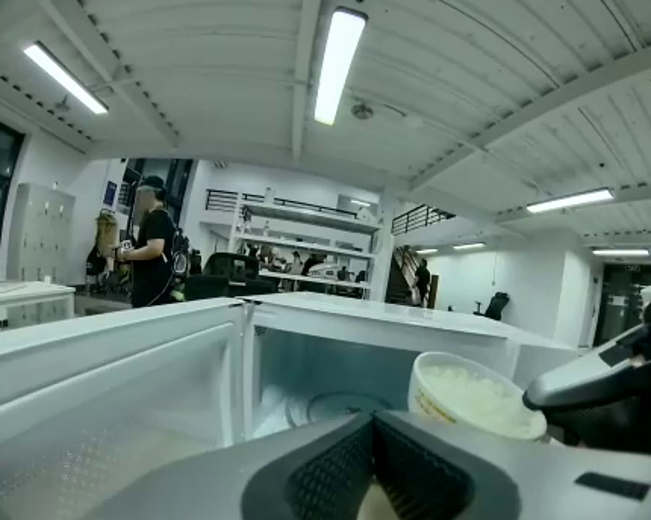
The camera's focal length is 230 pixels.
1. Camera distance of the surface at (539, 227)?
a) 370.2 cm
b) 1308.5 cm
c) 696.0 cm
a) 370.2 cm
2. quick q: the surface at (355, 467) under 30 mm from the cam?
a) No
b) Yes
a) No
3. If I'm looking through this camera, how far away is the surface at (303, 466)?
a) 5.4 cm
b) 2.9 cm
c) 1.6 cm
a) 5.4 cm
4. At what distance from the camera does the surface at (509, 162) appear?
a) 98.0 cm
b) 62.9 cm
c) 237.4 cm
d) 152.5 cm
c) 237.4 cm
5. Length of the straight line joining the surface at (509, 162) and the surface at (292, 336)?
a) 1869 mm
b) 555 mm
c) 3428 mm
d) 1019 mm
c) 3428 mm
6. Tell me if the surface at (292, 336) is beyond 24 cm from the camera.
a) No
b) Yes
b) Yes
